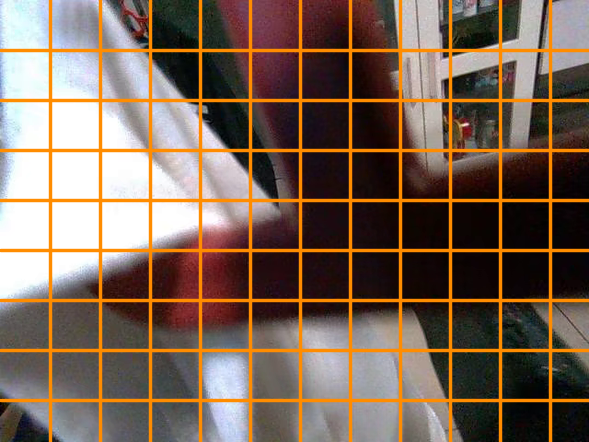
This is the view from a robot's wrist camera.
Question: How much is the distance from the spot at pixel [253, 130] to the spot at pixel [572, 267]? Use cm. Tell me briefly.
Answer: ~72.7 centimetres

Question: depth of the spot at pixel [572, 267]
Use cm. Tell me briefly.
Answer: It's roughly 9.5 centimetres from the lens.

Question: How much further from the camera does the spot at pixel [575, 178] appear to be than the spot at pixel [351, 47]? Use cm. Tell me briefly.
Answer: 2.4 centimetres more distance.

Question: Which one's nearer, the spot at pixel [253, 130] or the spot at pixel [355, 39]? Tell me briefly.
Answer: The spot at pixel [355, 39].

